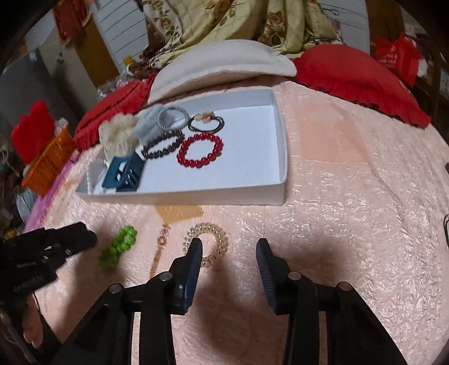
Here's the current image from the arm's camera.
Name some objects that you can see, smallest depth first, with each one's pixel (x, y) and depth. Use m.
green bead bracelet: [109, 257], 0.166 m
rose gold bracelet: [161, 241], 0.167 m
white cardboard box: [251, 168], 0.191 m
blue hair claw clip: [127, 179], 0.202 m
red bead bracelet: [216, 152], 0.212 m
black hair tie: [221, 124], 0.250 m
dark brown bead bracelet: [180, 136], 0.256 m
cream scrunchie: [116, 139], 0.273 m
white pillow: [223, 61], 0.298 m
red pillow: [129, 98], 0.363 m

